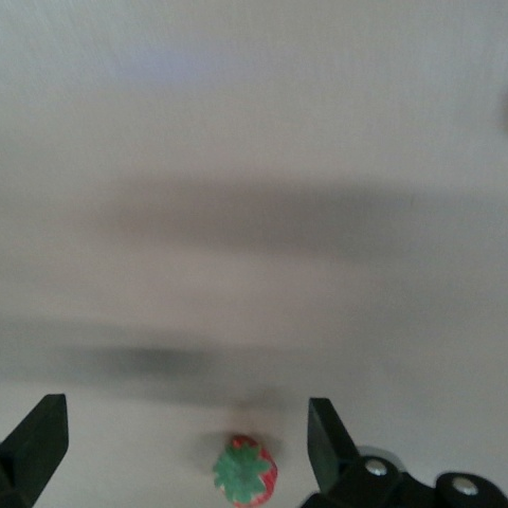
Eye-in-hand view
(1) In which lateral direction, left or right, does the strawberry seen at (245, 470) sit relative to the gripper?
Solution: right
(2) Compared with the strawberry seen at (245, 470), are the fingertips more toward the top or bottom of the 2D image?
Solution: top
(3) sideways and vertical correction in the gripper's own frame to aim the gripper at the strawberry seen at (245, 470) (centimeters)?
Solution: right 2.4 cm, down 5.2 cm
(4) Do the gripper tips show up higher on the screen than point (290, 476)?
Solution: yes
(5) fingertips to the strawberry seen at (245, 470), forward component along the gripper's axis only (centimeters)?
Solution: 3.4 cm
